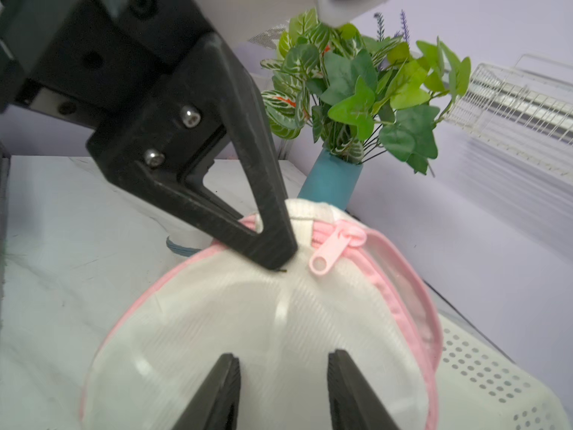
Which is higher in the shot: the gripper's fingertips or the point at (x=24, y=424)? the gripper's fingertips
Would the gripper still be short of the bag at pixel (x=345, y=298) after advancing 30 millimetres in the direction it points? nope
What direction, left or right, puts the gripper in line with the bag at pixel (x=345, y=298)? right
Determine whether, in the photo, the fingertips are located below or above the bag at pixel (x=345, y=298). below
